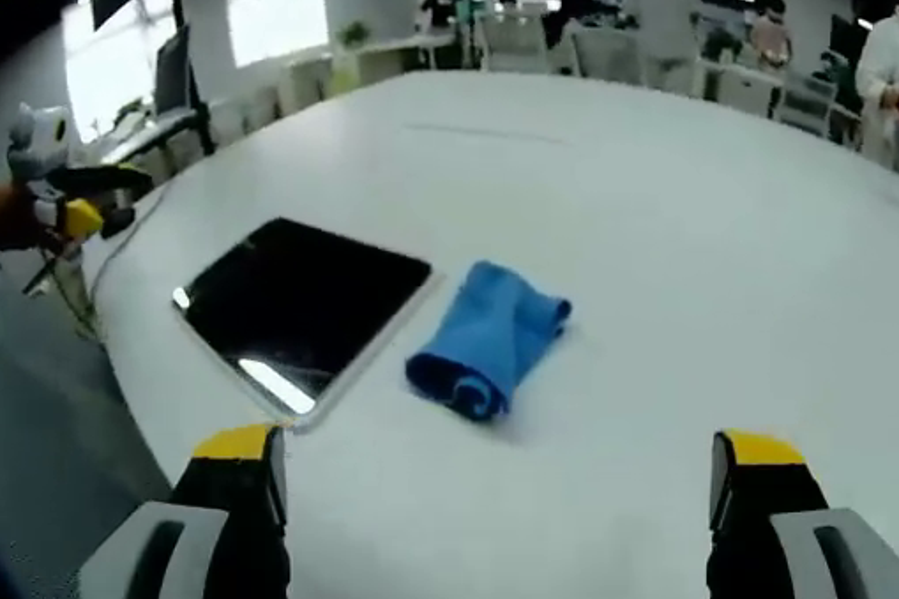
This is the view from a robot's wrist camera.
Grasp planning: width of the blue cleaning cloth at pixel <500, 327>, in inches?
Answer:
2.3in
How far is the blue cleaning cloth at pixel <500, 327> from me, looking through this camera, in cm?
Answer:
20.4cm
